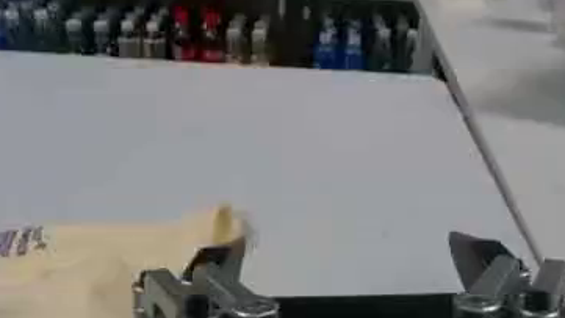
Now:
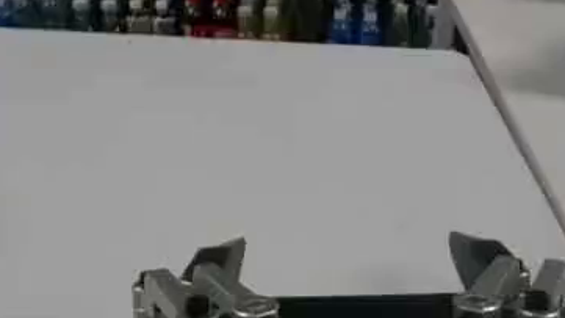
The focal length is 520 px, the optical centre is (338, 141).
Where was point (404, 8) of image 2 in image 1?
[386, 32]
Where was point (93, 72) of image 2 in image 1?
[99, 95]
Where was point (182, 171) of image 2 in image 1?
[186, 185]
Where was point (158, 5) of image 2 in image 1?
[149, 27]
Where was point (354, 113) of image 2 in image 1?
[340, 134]
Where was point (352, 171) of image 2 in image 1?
[339, 186]
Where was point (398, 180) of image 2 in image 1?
[379, 194]
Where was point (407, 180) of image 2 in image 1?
[388, 194]
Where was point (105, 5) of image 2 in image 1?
[97, 26]
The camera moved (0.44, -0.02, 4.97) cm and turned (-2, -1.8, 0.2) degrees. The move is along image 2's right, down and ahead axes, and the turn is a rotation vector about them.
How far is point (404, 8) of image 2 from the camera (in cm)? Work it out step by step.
Same point in image 1: (386, 32)
Lens distortion: small
Corrected for the turn = (386, 32) rotated by (2, 1.8, -0.2) degrees = (403, 12)
Parallax in y = 12 - 8 = 4 px, too small to triangulate
Depth by eye ≈ 136.5 cm
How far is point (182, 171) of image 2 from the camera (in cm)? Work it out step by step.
Same point in image 1: (186, 185)
Lens distortion: small
Corrected for the turn = (186, 185) rotated by (2, 1.8, -0.2) degrees = (204, 167)
Parallax in x = 204 - 182 = 22 px
Pixels from centre = 204 - 338 = -134 px
Depth = (focal length · move right - pixels from centre · move ahead) / parallax = (520 · 0.44 - (-134) · 4.97) / 22 = (228.8 - (-665.98)) / 22 = 894.78 / 22 = 40.7 cm
